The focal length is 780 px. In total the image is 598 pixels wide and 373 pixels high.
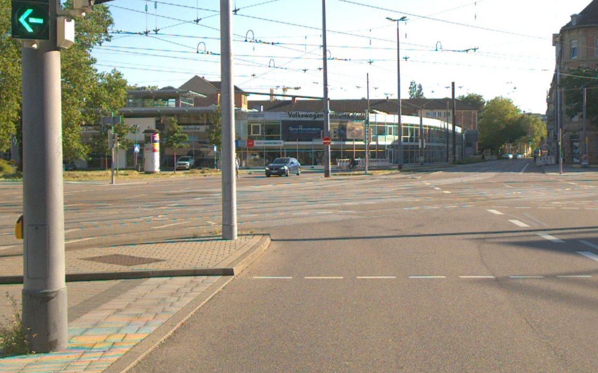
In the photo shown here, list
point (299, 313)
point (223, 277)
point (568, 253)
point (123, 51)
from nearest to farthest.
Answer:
point (299, 313) < point (223, 277) < point (568, 253) < point (123, 51)

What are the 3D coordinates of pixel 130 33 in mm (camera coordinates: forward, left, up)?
(25413, 5381, 4685)

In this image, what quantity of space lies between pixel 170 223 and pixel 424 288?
10260 millimetres

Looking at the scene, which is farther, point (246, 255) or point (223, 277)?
point (246, 255)

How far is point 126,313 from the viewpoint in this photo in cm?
787

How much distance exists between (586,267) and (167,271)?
6033 mm

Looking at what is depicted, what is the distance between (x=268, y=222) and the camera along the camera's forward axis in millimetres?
18271

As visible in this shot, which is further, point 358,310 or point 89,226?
point 89,226

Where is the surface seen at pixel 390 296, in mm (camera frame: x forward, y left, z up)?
(8866, -1046, -1194)

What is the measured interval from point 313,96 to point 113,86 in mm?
31620

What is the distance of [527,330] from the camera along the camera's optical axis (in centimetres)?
703

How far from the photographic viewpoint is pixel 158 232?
16.5 metres

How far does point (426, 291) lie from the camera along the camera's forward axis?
9.21 meters

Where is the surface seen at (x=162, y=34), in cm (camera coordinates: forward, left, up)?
(2588, 444, 474)

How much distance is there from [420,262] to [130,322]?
217 inches

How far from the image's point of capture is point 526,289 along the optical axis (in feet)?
30.7

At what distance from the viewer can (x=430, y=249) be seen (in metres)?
13.4

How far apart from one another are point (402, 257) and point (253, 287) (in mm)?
3691

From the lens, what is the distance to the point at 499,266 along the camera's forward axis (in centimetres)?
1151

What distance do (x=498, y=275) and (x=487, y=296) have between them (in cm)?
180

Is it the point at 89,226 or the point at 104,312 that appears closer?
the point at 104,312

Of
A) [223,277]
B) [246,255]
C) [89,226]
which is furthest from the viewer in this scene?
[89,226]

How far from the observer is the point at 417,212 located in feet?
69.0
